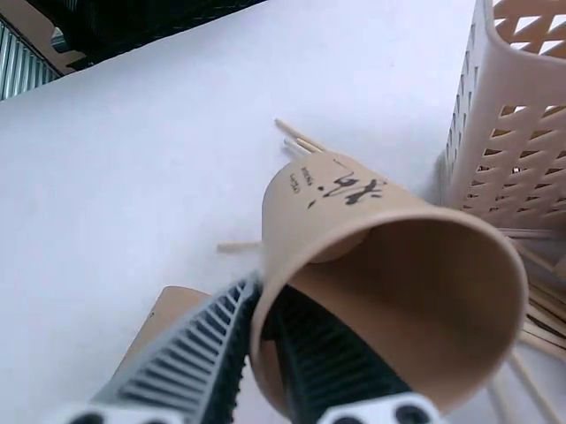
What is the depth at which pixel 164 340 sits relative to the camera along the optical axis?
99 mm

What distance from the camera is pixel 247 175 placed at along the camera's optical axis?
0.295 m

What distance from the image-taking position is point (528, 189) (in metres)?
0.201

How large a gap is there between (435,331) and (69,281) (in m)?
0.253

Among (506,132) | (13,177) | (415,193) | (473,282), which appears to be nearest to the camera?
(473,282)

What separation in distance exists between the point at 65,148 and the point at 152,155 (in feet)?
0.273

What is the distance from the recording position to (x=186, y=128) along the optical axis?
0.322 meters

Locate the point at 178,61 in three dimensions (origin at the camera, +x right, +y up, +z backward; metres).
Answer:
(-0.083, 0.126, -0.350)

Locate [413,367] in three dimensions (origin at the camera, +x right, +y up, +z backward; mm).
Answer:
(48, -55, -139)

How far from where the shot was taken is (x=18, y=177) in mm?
340

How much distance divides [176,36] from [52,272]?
22.3cm

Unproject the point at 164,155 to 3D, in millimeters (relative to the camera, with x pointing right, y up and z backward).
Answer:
(-86, 41, -317)

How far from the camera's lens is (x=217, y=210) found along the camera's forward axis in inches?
11.40

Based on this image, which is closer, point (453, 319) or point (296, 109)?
point (453, 319)

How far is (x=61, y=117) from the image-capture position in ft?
1.162

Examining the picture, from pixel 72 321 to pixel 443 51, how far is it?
0.331 metres

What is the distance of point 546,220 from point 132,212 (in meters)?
0.271

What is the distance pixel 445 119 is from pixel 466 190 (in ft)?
0.289

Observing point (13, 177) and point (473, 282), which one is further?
point (13, 177)

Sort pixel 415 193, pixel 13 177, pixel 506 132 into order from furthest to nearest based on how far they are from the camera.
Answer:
pixel 13 177 > pixel 415 193 > pixel 506 132

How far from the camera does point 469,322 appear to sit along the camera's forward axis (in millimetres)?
135

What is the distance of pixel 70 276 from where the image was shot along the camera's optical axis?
29.3 cm

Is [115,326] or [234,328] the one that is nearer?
[234,328]
